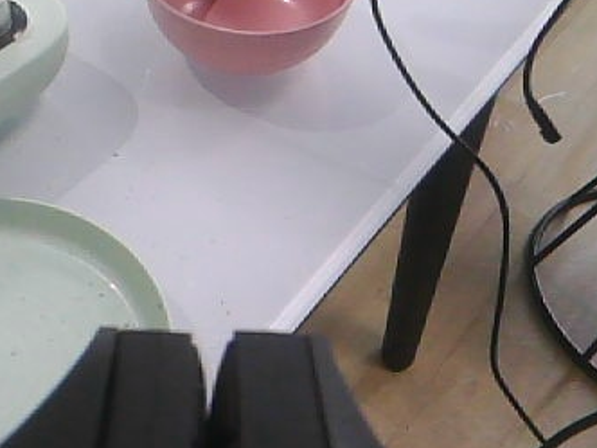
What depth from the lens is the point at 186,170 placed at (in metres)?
0.499

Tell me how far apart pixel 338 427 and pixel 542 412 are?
1320 mm

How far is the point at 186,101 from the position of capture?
1.764 feet

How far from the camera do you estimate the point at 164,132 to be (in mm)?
517

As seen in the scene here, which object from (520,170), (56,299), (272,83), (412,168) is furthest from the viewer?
(520,170)

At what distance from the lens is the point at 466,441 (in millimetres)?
1293

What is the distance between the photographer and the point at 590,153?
1728 millimetres

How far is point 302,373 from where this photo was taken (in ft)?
0.344

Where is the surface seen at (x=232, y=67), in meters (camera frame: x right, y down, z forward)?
(-0.039, -0.093, 0.521)

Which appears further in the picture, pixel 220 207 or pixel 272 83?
pixel 272 83

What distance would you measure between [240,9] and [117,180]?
0.168 m

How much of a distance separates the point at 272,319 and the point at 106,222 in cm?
10.5

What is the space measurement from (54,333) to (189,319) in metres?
0.066

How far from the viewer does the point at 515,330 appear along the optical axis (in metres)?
1.433

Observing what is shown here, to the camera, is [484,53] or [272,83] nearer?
[272,83]

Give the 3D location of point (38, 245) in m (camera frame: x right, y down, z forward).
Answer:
(-0.133, 0.011, 0.442)

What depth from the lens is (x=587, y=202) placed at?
5.393 feet

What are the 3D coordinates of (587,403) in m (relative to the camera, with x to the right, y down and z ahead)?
(0.421, 0.263, 1.363)

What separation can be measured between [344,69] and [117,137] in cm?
16.0

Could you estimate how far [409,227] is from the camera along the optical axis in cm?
110.3

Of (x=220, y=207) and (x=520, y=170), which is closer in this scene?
(x=220, y=207)

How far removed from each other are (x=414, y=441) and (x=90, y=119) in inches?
35.20

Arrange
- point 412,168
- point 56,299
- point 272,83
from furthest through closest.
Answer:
point 272,83 > point 412,168 > point 56,299
